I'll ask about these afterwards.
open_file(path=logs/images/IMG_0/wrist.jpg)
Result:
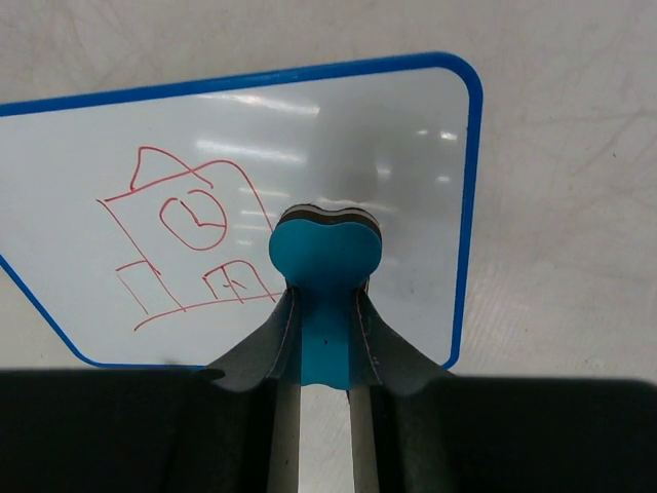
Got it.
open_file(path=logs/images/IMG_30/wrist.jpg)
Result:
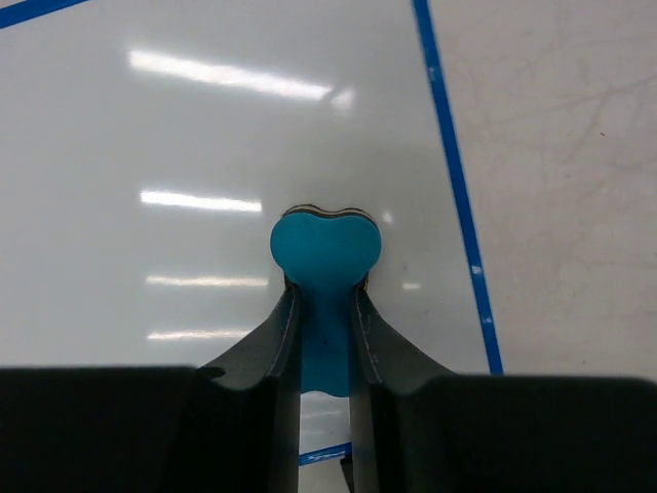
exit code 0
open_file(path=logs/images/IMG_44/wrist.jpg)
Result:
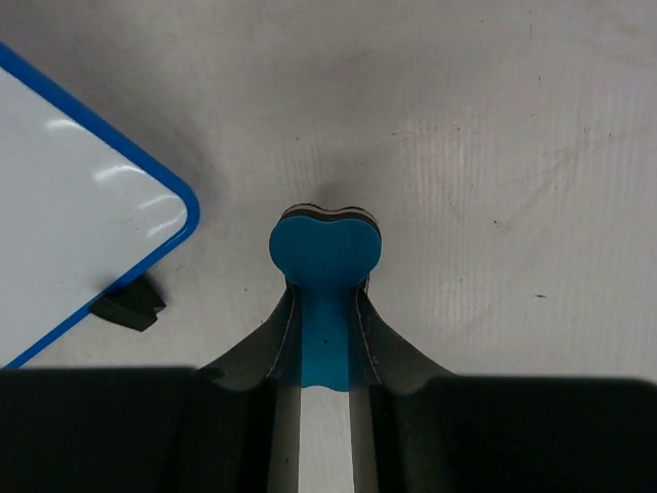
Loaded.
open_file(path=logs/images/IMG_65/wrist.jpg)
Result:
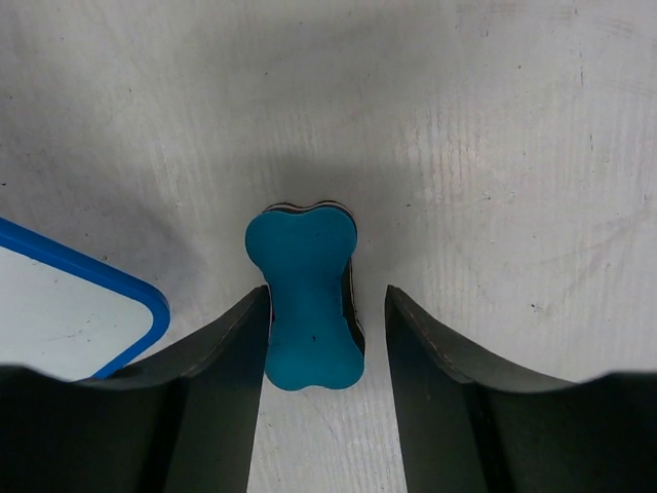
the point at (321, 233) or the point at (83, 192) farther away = point at (83, 192)
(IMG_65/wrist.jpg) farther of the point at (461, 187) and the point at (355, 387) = point at (355, 387)
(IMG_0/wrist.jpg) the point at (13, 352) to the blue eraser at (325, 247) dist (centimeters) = 38.8
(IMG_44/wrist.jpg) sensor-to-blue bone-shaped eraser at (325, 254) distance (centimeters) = 14.3
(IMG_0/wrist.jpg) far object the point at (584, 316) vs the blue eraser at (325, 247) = point at (584, 316)
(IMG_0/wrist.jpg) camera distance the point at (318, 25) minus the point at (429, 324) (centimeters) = 7.0
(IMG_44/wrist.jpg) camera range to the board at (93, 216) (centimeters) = 16.6
